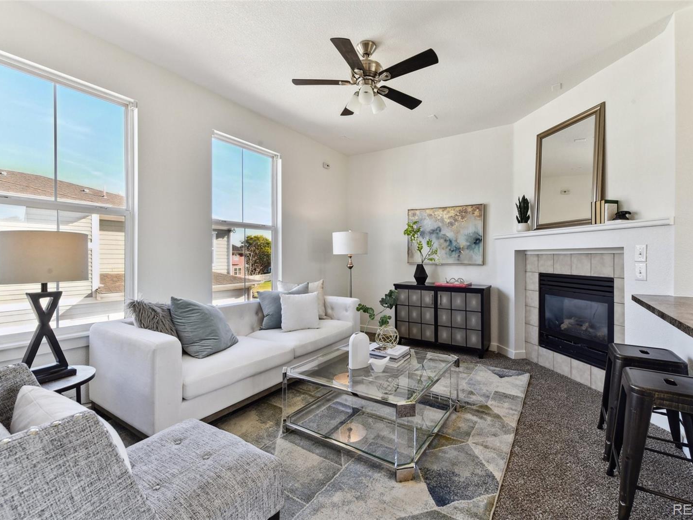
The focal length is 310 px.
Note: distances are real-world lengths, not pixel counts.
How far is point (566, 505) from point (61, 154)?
371cm

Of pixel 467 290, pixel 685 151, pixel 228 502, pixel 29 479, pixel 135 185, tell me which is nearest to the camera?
pixel 29 479

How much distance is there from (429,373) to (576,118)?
9.01 feet

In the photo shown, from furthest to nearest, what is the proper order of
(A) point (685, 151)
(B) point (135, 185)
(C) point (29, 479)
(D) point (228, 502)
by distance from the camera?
(B) point (135, 185) → (A) point (685, 151) → (D) point (228, 502) → (C) point (29, 479)

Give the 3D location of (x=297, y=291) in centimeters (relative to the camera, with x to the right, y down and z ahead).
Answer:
(-51, 34, 342)

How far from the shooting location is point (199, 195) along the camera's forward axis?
308cm

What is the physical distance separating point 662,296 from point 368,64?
8.61 ft

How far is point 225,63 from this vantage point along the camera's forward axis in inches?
105

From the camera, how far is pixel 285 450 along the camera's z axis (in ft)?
6.34

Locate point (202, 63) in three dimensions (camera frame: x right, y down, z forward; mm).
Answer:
(-1174, -1623, 2664)

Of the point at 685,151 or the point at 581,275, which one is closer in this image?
the point at 685,151

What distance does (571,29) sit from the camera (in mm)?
2126

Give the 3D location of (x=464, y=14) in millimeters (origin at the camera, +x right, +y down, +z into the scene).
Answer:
(788, -1620, 2043)

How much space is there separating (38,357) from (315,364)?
5.90 ft

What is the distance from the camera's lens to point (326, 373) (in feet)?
7.18

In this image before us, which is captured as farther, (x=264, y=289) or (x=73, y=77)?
(x=264, y=289)

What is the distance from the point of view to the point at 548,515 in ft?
4.54

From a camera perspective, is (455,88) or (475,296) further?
(475,296)

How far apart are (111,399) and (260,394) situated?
3.13ft

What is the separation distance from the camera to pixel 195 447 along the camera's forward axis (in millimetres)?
1233

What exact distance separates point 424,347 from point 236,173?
121 inches

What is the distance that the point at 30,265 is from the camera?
1684mm

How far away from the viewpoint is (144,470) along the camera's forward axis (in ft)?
3.66
